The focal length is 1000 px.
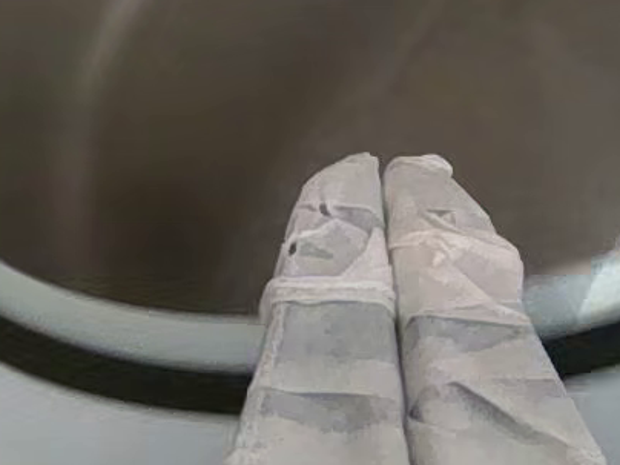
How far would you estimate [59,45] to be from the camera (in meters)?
0.32

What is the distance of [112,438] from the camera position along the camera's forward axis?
138 mm

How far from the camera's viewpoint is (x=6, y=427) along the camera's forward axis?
14.8 centimetres

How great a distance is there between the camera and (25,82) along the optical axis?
11.76 inches

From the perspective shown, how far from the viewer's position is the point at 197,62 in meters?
0.33

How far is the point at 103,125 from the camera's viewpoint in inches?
12.44

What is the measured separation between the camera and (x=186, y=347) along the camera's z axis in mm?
144

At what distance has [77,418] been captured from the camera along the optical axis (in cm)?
14.1

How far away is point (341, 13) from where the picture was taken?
323 millimetres

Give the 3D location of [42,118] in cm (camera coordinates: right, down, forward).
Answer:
(-8.1, -3.4, 30.1)
